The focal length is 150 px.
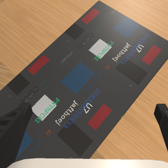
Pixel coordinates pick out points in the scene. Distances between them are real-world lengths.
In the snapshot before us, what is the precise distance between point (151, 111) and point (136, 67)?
7.7cm

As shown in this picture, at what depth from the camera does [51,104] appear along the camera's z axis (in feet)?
0.579

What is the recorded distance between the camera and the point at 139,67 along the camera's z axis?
0.599 feet

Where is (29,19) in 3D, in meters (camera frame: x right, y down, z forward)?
(-0.105, -0.123, 0.302)

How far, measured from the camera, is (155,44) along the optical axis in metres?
0.192

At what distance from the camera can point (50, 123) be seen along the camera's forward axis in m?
0.169

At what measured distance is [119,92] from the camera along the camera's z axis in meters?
0.174

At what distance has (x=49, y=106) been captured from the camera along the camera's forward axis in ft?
0.577

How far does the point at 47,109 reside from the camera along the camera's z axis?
0.175m

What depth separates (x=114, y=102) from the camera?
0.171m

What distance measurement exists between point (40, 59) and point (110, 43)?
9.2 cm

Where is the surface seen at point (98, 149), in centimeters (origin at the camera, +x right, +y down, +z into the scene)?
(1.9, 8.8, 20.8)

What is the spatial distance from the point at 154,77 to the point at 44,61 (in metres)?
0.166

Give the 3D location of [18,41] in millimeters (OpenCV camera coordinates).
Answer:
(-117, -77, 285)

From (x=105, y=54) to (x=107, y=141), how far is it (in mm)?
117

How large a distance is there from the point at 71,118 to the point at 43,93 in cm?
4.5

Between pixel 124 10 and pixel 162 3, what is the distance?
7.4cm

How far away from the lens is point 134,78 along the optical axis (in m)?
0.178
